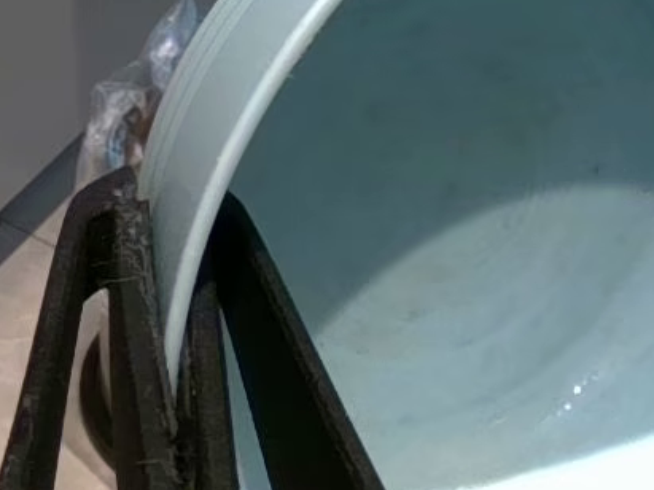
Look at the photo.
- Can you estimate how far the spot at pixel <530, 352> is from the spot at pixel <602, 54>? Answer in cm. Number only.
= 6.1
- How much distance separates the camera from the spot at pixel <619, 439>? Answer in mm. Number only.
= 223
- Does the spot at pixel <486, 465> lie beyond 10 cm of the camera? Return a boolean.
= true
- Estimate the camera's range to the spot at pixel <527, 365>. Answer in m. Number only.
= 0.227
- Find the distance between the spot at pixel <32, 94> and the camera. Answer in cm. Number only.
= 87.7
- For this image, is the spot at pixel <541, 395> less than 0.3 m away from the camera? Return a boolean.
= true
